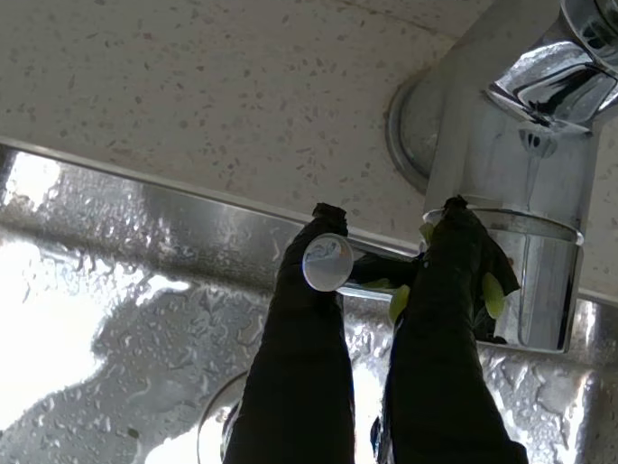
Query: What's the range from the camera to point (50, 383), in centimetres?
Result: 37.3 cm
Query: Say the depth of point (562, 420). Use centimetres.
Result: 42.2 cm
Query: how about point (206, 329), is it farther than 20 cm from the camera
(yes/no)
Result: Yes
Query: Distance from point (206, 329) to point (50, 383), in centimetres?
Result: 10.6 cm
Query: Can you tell how far point (318, 14) is from the camera, in centimetres?
Result: 21.2 cm
